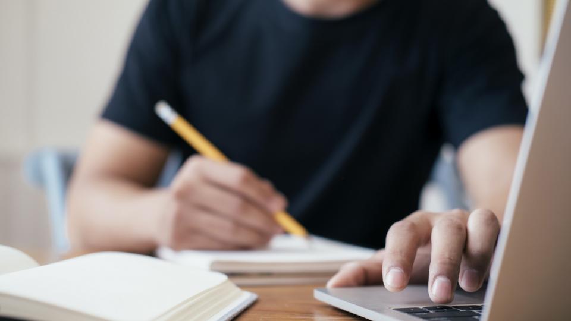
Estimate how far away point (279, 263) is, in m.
0.54
